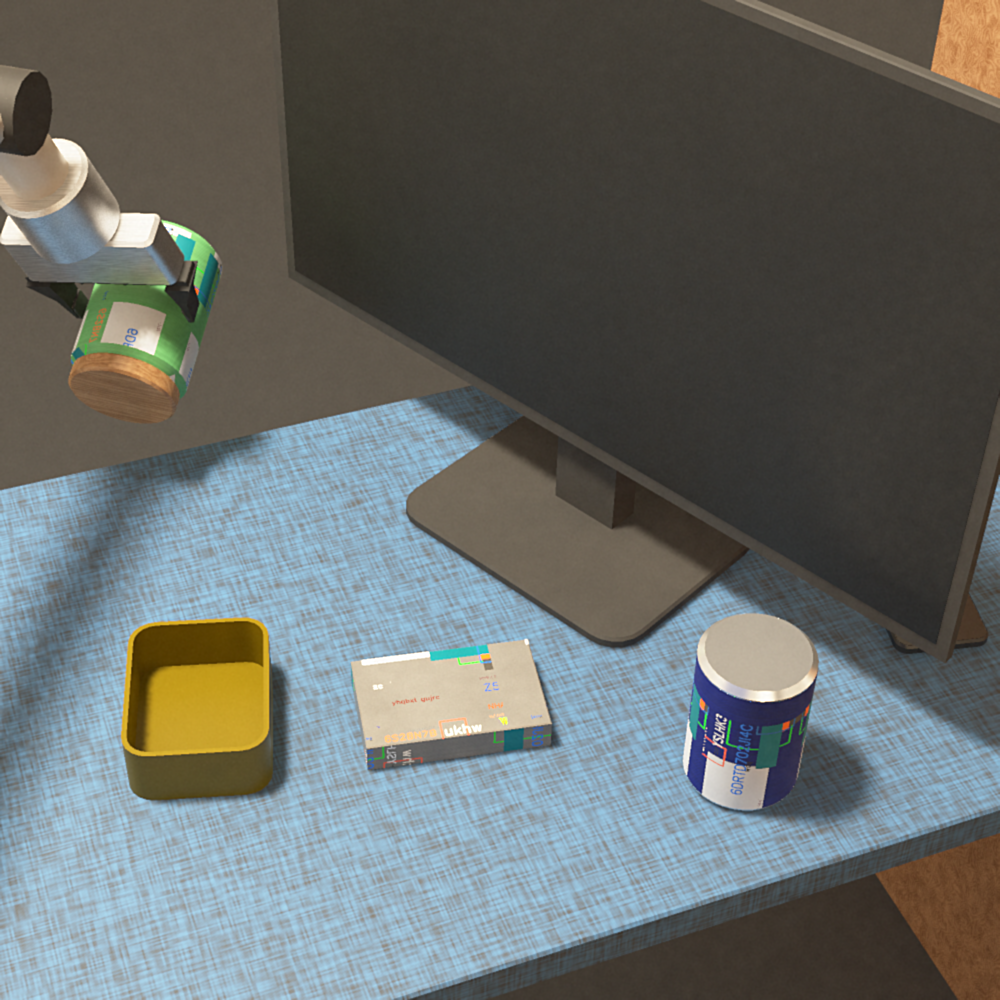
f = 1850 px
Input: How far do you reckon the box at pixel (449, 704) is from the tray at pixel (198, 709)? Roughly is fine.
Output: 17 centimeters
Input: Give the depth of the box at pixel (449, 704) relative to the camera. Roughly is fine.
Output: 121 centimeters
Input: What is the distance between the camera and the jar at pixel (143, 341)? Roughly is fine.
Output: 132 centimeters
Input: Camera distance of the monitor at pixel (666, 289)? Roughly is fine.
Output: 118 centimeters
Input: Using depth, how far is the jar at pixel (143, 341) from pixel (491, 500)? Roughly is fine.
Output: 28 centimeters
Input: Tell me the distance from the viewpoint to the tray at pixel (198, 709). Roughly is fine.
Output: 123 centimeters
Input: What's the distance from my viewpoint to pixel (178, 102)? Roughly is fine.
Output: 307 centimeters
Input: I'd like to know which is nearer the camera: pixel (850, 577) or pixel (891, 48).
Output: pixel (850, 577)
